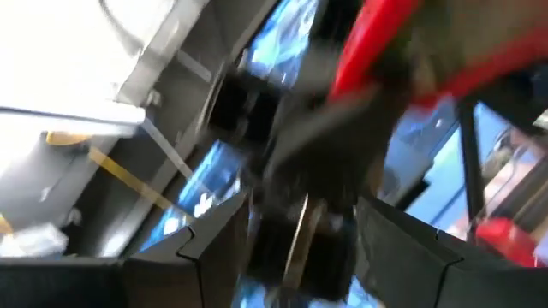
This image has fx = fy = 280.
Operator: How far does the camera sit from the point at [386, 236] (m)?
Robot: 0.082 metres
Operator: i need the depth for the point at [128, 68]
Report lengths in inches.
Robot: 108.8 inches
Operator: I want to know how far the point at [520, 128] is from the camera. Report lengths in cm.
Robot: 44.0 centimetres
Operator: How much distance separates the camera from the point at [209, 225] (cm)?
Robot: 7.5 centimetres
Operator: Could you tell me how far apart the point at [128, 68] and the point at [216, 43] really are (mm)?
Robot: 955 millimetres
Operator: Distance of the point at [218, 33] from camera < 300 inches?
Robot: yes
